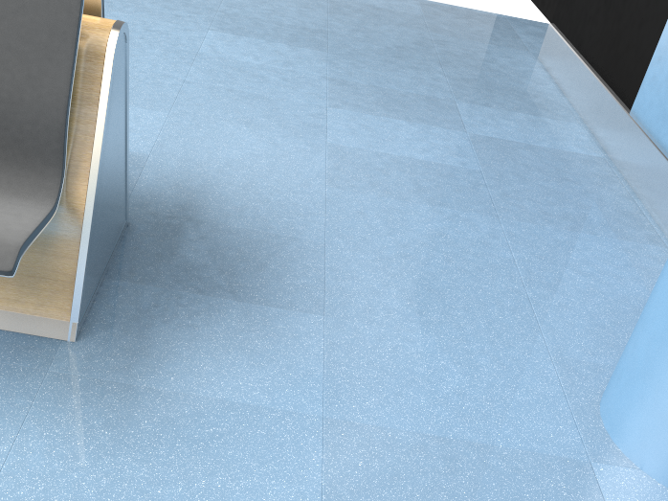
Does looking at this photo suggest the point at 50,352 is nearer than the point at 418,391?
Yes

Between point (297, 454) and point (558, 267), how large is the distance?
161 cm

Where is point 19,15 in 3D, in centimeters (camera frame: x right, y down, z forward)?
(-78, -58, 210)

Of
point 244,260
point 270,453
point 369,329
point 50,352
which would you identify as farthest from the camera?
point 244,260

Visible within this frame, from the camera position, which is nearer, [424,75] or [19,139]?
[19,139]

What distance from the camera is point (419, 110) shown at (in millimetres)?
4641

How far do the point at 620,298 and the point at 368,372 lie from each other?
1214 mm

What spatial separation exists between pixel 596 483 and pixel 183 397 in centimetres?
111

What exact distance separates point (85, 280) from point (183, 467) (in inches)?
25.8

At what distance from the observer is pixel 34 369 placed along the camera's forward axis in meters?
2.17

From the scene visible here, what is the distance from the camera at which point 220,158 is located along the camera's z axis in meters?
3.58

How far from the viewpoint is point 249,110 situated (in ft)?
13.6

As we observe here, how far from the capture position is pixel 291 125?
13.4 ft

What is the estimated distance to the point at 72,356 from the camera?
2.25 m

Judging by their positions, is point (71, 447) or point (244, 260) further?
point (244, 260)

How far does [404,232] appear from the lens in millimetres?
3318

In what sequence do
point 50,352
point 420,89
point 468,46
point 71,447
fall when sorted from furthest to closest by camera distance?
point 468,46 > point 420,89 > point 50,352 > point 71,447

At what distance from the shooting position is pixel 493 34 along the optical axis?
258 inches

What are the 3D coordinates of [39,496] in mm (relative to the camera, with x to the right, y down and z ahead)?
(-647, 541, 1808)

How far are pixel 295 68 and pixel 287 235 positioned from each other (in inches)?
79.2

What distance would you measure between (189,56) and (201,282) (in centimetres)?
234

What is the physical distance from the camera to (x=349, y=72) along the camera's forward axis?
16.4 feet

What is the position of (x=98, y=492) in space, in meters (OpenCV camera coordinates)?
(-0.53, 0.54, 1.85)
